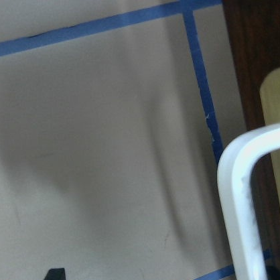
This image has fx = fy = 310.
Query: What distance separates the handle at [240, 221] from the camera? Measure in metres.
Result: Roughly 0.148 m.
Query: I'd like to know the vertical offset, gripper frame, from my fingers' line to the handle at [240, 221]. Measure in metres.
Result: 0.030 m up.
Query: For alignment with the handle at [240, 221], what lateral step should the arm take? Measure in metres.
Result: 0.038 m to the right.
